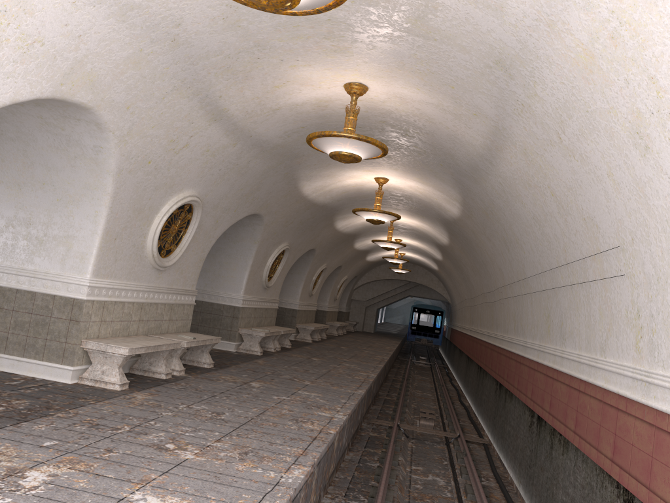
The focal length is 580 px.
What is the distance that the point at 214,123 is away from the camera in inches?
287

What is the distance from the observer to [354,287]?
1221 inches

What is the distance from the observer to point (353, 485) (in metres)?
7.84

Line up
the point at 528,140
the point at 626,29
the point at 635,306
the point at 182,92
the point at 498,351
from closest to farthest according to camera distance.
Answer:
the point at 626,29 → the point at 635,306 → the point at 528,140 → the point at 182,92 → the point at 498,351

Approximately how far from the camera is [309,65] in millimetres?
6525

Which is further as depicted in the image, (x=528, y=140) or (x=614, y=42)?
(x=528, y=140)

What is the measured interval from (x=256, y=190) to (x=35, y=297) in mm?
4308

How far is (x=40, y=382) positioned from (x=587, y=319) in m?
5.99

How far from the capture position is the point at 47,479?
3.67 metres

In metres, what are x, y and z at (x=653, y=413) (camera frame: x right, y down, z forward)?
(2.29, 1.16, 4.17)

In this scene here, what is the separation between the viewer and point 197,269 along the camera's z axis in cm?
993

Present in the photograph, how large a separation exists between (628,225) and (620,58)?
58.5 inches

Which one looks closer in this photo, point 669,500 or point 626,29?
point 626,29

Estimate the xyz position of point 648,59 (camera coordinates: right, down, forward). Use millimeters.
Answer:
(1785, -1095, 3309)

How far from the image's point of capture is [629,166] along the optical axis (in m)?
4.17

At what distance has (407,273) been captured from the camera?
101ft

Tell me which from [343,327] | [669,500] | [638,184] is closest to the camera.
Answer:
[669,500]

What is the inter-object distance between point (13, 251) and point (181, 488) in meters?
4.52

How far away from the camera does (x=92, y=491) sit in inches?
141

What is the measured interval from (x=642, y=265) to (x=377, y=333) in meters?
28.7

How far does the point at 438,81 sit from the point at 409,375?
679 inches

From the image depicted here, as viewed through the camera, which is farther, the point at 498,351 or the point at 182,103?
the point at 498,351

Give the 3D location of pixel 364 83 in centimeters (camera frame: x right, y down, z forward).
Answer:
(36, -201, 695)
